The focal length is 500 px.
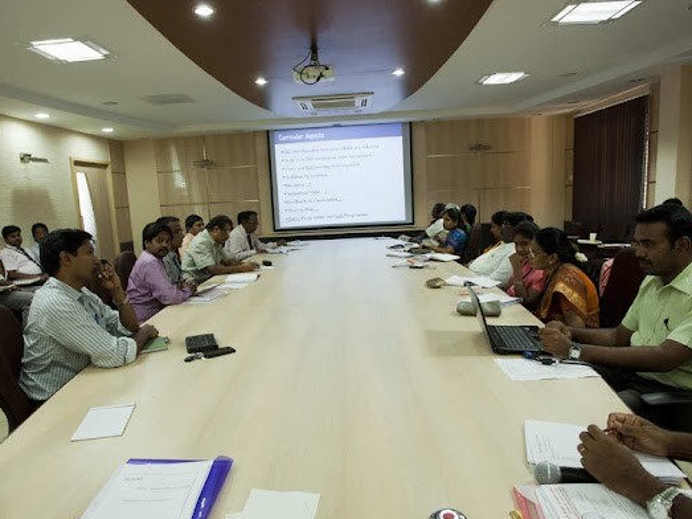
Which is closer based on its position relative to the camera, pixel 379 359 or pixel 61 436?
pixel 61 436

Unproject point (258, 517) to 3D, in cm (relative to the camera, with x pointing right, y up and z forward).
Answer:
(-18, -54, 101)

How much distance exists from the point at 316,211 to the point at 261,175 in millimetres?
1281

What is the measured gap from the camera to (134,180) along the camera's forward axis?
9.76 metres

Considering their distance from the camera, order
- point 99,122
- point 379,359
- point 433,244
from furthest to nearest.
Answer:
point 99,122
point 433,244
point 379,359

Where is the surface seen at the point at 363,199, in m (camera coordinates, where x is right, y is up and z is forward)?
(0.32, 1.12, 9.45)

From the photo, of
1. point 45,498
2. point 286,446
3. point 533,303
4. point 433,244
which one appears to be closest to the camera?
point 45,498

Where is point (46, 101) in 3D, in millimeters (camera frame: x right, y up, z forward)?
(-3595, 1896, 5969)

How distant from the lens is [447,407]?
4.99ft

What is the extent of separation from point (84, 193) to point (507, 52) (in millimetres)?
6776

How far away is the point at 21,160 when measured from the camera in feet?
21.6

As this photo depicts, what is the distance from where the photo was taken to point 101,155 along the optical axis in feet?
29.0

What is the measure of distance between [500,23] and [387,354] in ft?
11.0

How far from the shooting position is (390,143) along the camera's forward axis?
31.0 feet

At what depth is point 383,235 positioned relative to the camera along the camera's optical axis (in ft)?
31.2

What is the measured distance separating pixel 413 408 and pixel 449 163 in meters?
8.56

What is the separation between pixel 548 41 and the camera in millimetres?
4871

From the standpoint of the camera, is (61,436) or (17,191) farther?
(17,191)

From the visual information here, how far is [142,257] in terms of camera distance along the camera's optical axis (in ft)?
11.7

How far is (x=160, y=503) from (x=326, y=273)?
3.30 m

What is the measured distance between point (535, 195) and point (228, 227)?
670cm

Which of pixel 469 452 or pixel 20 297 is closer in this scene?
pixel 469 452

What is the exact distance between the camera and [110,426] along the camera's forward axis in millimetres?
1445
